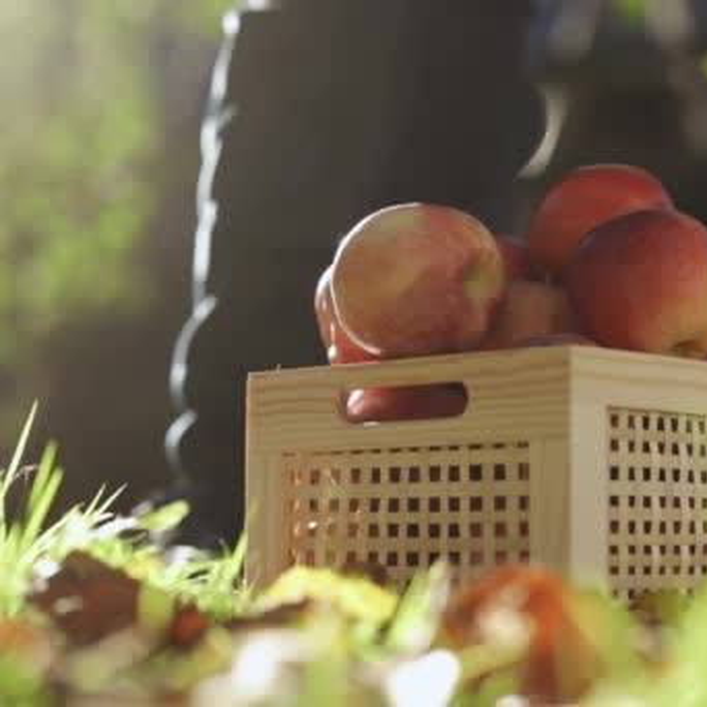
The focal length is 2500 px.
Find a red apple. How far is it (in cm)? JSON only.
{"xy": [416, 282], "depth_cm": 114.6}
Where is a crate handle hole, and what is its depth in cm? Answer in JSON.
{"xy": [404, 404], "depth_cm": 115.4}
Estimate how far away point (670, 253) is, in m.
1.166
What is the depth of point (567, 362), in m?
1.054
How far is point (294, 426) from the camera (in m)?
1.159
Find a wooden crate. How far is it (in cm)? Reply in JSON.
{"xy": [581, 466], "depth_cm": 106.5}
